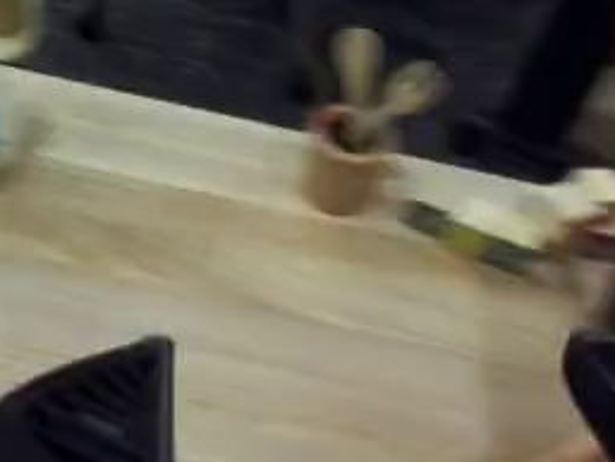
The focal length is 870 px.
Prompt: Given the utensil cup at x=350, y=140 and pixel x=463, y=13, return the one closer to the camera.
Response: It looks like the utensil cup at x=350, y=140 is nearer.

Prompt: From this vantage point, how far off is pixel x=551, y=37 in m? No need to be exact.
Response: Pixel x=551, y=37 sits about 1.8 m away.

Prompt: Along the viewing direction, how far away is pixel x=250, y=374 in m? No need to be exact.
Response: It's about 0.6 m away.

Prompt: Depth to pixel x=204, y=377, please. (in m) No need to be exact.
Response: Estimated at 0.6 m.

